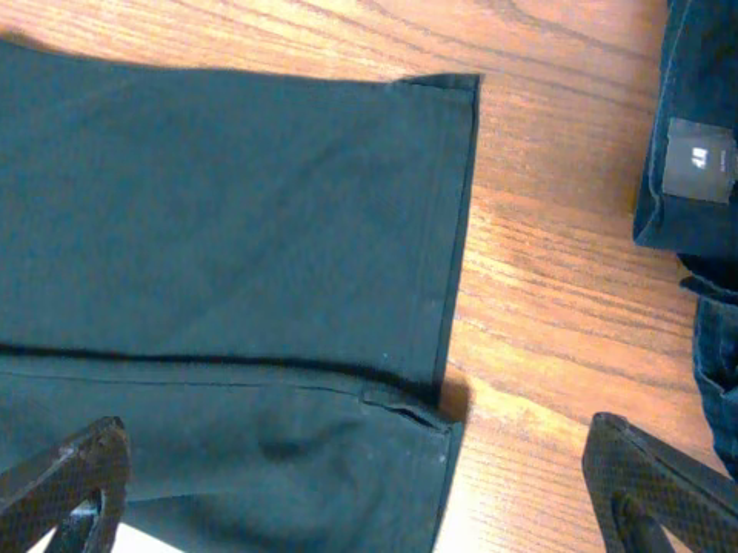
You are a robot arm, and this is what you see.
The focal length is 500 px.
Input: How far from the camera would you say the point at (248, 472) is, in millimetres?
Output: About 288 millimetres.
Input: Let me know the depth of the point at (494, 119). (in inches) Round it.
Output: About 12 inches.
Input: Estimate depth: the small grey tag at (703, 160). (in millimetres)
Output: About 237 millimetres.
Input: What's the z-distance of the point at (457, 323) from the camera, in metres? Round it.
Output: About 0.28 metres.
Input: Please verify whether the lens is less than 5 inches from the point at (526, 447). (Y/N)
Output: N.
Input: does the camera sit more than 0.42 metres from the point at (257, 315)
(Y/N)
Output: N.
